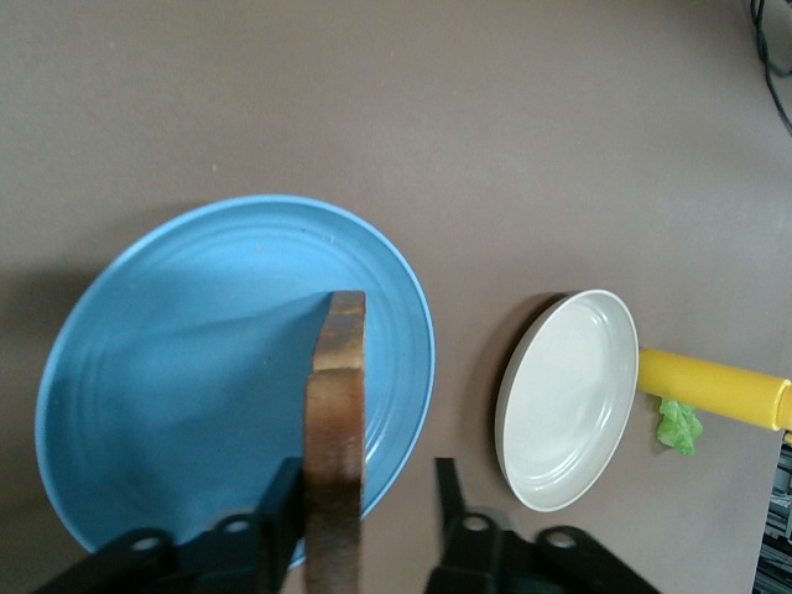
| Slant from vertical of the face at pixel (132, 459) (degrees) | 82 |
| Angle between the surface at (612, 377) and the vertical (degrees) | 62 |
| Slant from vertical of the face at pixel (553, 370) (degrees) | 89 |
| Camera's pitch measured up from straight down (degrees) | 38 |
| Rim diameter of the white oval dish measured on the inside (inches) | 7 |
